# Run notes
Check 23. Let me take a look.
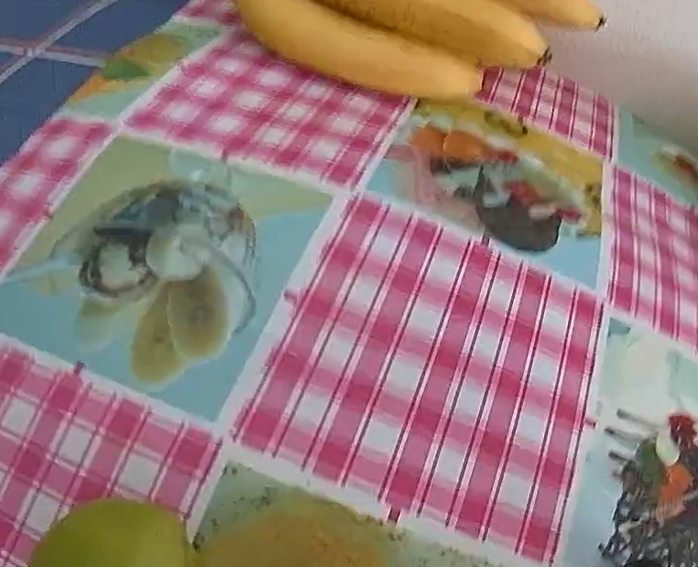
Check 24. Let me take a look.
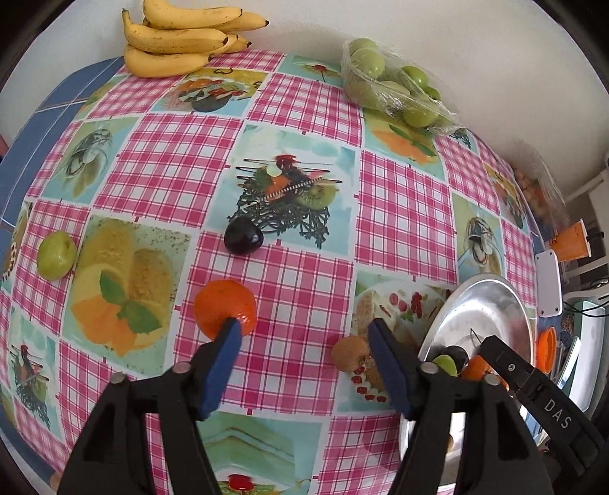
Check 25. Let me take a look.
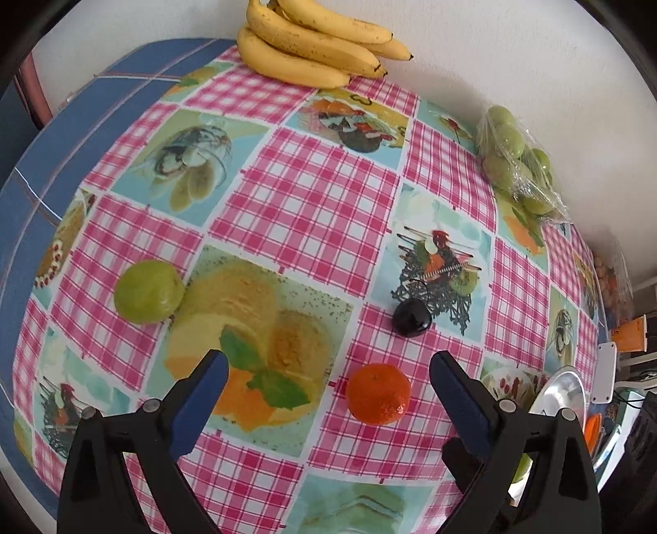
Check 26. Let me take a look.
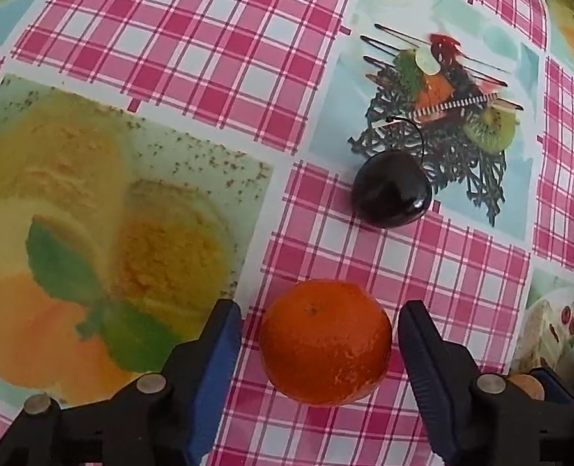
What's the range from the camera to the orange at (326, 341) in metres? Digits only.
0.104
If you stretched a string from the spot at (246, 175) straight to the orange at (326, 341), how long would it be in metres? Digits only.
0.064
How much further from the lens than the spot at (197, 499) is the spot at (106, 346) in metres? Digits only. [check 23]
0.027
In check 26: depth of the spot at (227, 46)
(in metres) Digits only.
0.137
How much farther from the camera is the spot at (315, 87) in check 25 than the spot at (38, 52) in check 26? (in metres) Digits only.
0.109
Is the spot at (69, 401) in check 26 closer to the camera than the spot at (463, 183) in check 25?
Yes
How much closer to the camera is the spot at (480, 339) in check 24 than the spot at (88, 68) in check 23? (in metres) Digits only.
0.103
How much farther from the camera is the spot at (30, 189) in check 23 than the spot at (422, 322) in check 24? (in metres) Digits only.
0.050
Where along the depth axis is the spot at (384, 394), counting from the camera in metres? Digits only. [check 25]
0.133
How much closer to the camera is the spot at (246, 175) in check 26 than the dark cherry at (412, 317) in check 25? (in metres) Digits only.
0.027
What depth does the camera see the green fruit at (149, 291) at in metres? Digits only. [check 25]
0.117
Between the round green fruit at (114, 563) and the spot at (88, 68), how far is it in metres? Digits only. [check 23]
0.289
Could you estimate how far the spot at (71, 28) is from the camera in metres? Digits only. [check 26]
0.122
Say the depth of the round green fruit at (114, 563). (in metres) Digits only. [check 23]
0.123
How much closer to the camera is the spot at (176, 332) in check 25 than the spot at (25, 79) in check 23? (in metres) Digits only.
0.149
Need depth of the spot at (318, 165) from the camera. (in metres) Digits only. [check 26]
0.143
